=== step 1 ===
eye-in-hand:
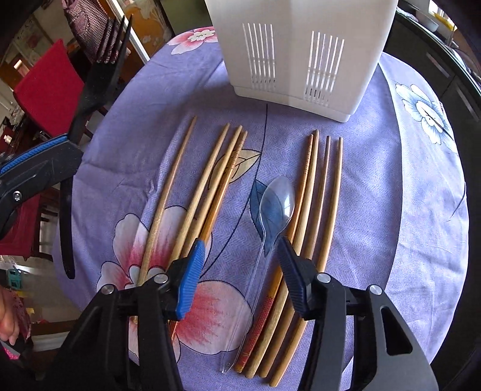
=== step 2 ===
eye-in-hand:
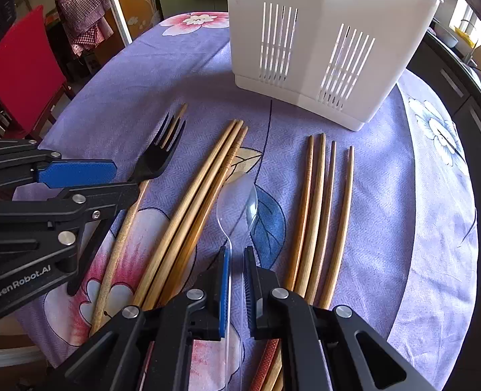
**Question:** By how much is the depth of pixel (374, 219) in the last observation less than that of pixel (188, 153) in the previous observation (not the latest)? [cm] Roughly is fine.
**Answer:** 4 centimeters

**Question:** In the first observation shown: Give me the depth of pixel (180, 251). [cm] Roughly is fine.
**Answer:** roughly 15 centimeters

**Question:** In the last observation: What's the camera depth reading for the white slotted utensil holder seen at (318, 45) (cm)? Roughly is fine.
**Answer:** roughly 11 centimeters

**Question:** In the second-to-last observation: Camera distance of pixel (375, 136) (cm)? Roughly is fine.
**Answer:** roughly 15 centimeters

